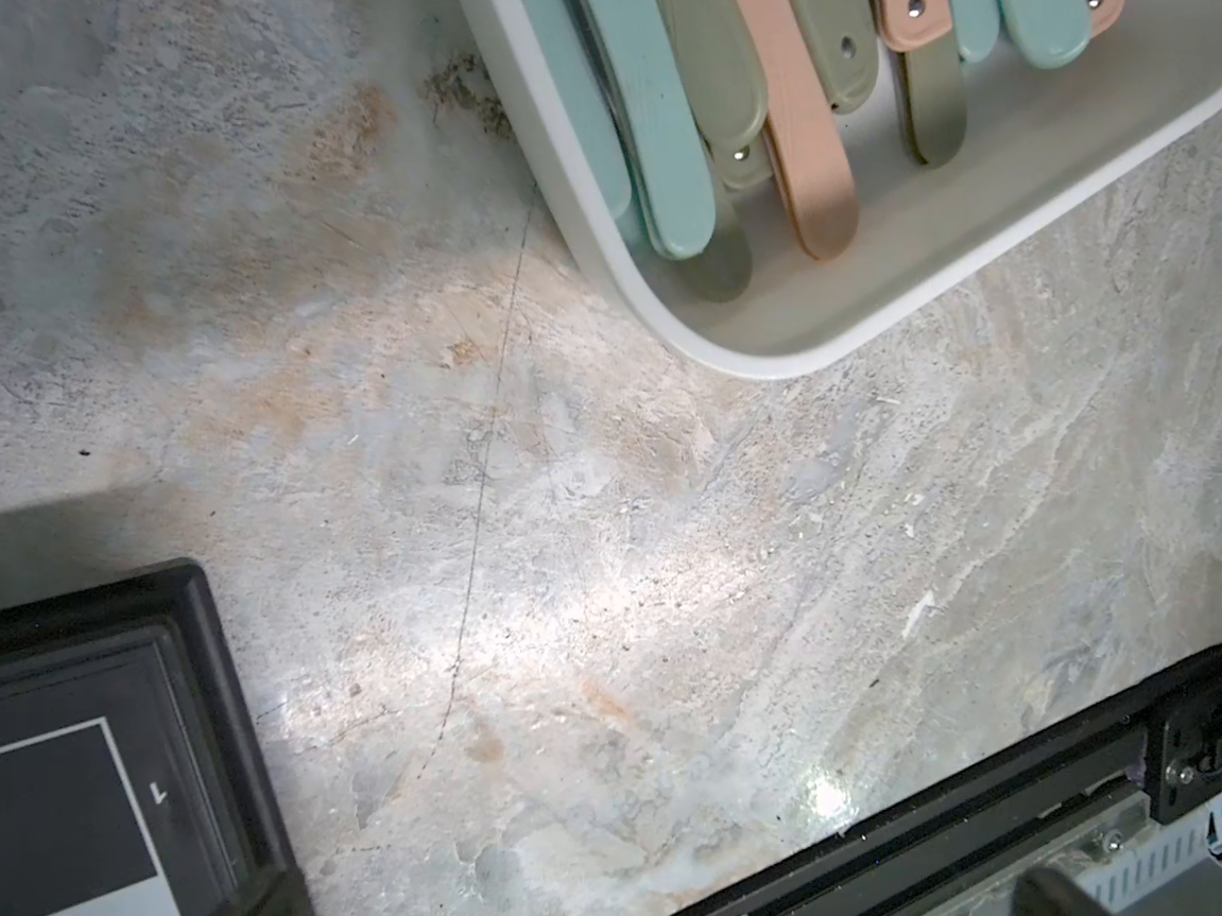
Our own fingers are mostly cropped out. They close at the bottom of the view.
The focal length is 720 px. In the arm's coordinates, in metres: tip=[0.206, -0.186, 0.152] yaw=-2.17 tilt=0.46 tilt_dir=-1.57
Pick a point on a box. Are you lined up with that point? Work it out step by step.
Box: pixel (857, 333)
Where the gripper would land: (476, 574)
Offset right in the image: about 0.090 m
Offset up in the image: about 0.069 m
Image right, in the arm's axes = (cos(yaw), sin(yaw)) = (cos(-2.17), sin(-2.17)) = (-0.564, -0.826)
Image up, in the arm's axes = (-sin(yaw), cos(yaw)) = (0.826, -0.564)
Move = offset right * image right + offset up * image up = 0.090 * (-0.564, -0.826) + 0.069 * (0.826, -0.564) = (0.006, -0.113) m
Goal = tip + move = (0.206, -0.186) + (0.006, -0.113) = (0.212, -0.299) m
Distance to move = sqrt(0.006^2 + (-0.113)^2) = 0.113 m
Lined up (within 0.02 m)? 0.113 >= 0.02, so no
